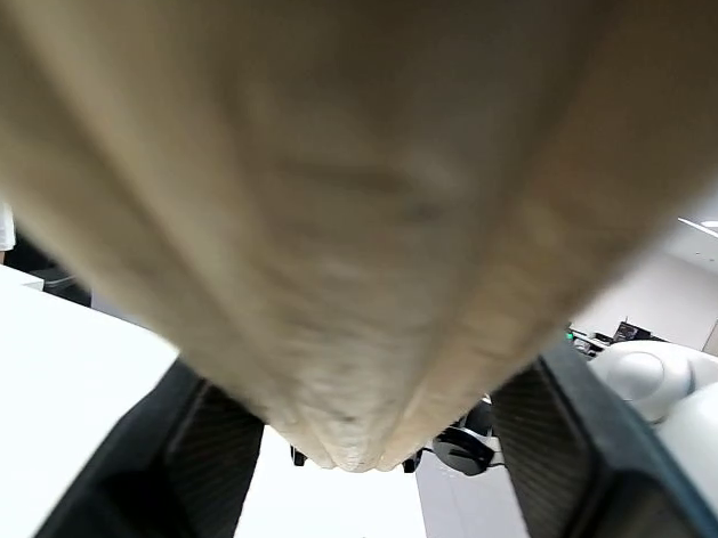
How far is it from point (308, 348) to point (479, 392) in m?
0.034

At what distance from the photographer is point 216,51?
0.134 feet

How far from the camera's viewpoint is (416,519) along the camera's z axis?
1.399ft

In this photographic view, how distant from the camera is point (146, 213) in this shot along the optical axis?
4.2 centimetres

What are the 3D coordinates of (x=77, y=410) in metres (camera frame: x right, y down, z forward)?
(-0.335, 0.169, 0.409)

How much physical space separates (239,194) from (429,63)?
0.078 ft

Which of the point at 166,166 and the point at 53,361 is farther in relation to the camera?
the point at 53,361

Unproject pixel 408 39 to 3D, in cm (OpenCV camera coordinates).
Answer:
(0.5, -2.2, 3.4)

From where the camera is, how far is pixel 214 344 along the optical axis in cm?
5.4

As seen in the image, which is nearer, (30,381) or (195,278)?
(195,278)

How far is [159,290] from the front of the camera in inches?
1.87

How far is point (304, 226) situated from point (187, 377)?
0.131 ft

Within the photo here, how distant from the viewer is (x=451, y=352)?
0.174 feet

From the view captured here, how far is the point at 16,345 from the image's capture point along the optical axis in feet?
1.566

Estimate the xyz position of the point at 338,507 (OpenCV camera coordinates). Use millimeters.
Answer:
(-25, 288, 401)

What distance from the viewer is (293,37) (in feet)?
0.125

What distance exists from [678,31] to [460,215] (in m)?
0.023

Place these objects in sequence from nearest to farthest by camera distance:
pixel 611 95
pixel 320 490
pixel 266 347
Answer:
1. pixel 611 95
2. pixel 266 347
3. pixel 320 490

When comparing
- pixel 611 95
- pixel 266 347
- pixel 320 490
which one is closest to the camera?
pixel 611 95

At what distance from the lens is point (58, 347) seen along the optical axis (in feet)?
1.666

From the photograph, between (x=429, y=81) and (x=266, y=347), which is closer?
(x=429, y=81)

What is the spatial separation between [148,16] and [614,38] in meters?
0.059

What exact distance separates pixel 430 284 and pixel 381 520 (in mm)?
474
